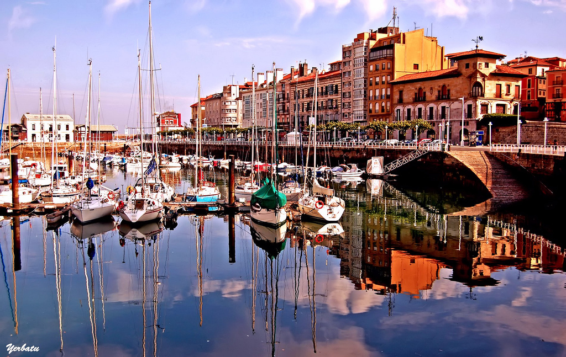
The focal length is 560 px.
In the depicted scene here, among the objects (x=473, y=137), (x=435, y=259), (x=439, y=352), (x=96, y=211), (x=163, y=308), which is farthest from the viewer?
(x=473, y=137)

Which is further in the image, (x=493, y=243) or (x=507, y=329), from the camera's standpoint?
(x=493, y=243)

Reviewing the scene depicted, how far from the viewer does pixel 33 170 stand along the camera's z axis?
6278 cm

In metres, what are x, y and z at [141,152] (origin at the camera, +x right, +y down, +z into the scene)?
(-9.54, -1.79, 37.81)

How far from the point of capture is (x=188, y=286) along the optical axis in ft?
74.1

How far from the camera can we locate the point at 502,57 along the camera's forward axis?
258 feet

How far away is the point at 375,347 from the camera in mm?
16812

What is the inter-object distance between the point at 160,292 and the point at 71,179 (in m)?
38.6

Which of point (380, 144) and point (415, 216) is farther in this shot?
point (380, 144)

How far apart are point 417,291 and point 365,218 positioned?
1701 cm

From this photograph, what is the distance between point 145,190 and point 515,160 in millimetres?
35163

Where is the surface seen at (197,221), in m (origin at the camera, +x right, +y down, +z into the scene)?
(-5.63, 2.84, 36.91)

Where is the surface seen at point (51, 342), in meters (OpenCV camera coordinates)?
(-7.09, 5.02, 17.12)

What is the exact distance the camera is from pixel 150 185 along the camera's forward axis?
41125mm

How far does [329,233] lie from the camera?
1303 inches

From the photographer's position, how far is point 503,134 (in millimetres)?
74562

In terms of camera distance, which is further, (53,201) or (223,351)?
(53,201)

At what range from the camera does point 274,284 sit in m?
22.9

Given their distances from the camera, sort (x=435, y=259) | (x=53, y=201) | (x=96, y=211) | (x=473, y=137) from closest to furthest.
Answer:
(x=435, y=259)
(x=96, y=211)
(x=53, y=201)
(x=473, y=137)

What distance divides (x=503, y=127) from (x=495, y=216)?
39.8 meters

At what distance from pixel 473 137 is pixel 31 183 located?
56.5 metres

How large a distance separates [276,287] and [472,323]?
766cm

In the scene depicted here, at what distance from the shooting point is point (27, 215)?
1469 inches
